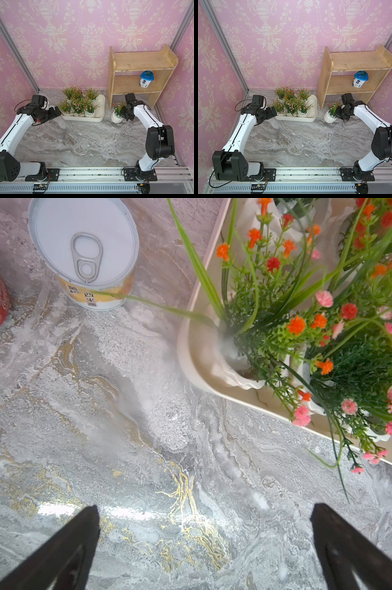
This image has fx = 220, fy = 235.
The up/down move of the end effector in its own frame that lines it up with the pull-tab corn tin @ (85, 252) is 100 mm up.
The horizontal offset in the image from the tool tip to the pull-tab corn tin @ (85, 252) is 92 mm to the left.
The depth of the pull-tab corn tin @ (85, 252) is 167 mm.
